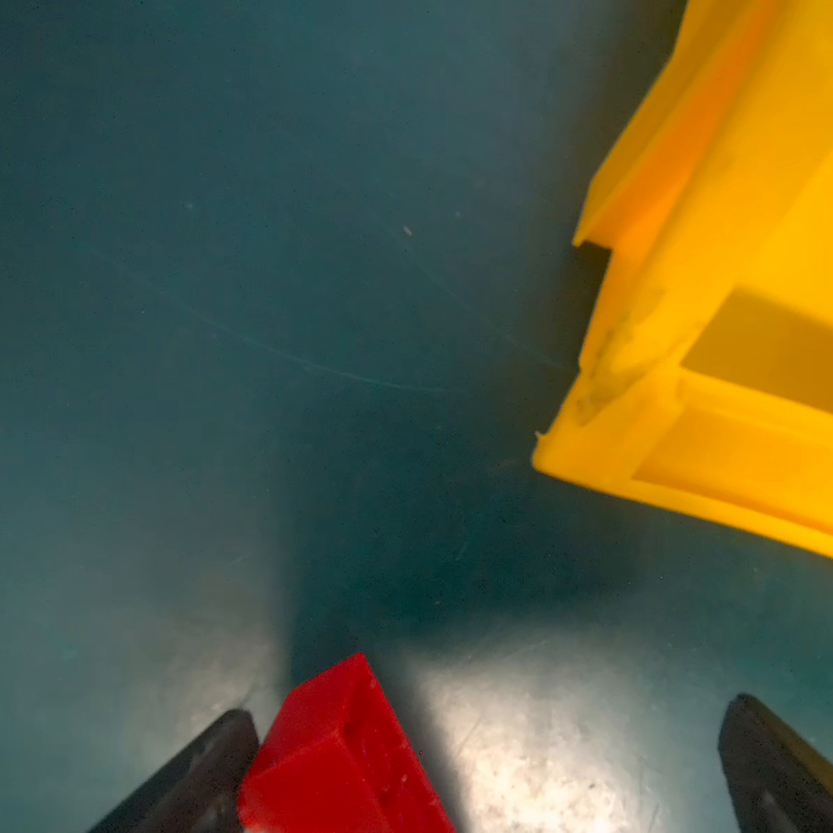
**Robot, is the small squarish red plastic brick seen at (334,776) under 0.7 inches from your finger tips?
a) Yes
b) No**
b)

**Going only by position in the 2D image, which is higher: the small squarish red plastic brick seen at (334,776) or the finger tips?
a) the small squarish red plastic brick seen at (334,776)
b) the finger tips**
b)

